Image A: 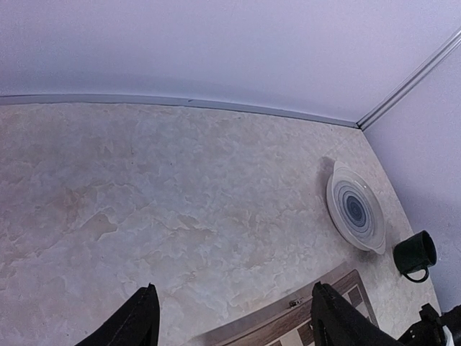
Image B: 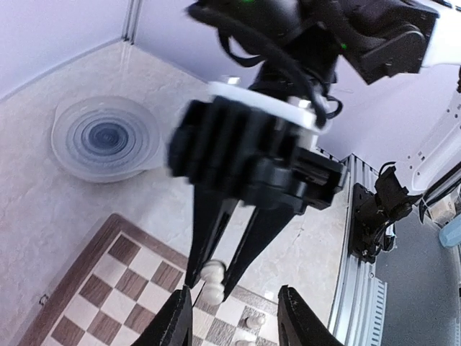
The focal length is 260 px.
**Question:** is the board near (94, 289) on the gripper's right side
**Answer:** No

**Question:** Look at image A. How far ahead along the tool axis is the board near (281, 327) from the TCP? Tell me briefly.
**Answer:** About 97 mm.

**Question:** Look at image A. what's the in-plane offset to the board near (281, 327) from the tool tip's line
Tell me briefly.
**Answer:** Go 61 mm to the right and 201 mm down.

